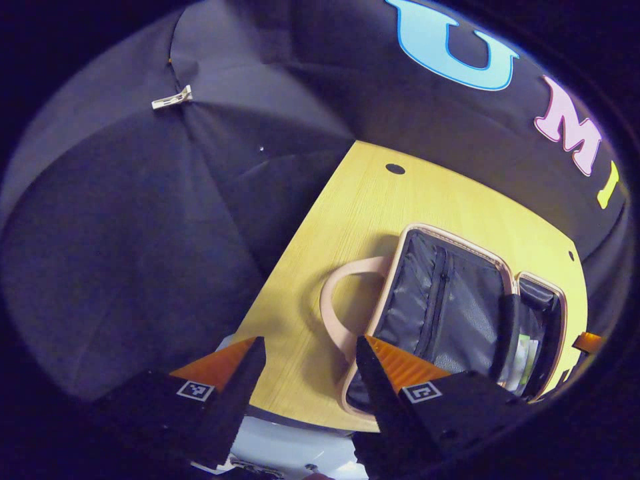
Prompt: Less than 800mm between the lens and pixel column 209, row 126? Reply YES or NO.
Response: YES

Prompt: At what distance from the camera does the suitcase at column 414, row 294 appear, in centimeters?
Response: 25.2cm

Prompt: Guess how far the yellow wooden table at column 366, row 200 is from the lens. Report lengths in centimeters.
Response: 46.7cm

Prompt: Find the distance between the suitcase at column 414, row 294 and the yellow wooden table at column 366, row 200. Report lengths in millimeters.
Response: 282mm

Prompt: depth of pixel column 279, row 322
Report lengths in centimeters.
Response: 28.8cm

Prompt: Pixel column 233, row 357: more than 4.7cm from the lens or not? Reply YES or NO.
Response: YES

